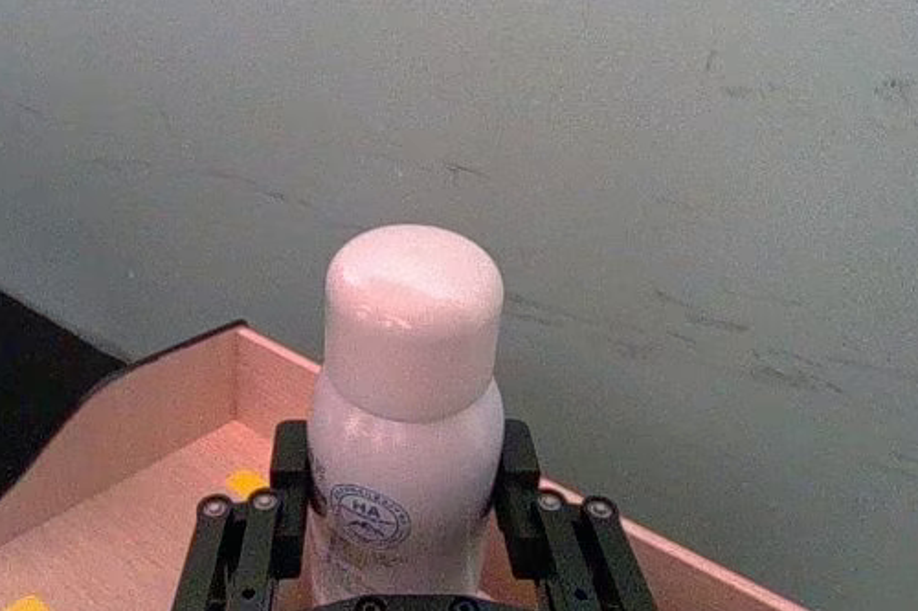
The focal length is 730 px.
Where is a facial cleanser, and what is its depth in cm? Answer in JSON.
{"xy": [406, 400], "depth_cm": 12.8}
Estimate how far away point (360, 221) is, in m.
0.408
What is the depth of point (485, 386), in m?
0.138
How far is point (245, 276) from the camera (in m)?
0.477
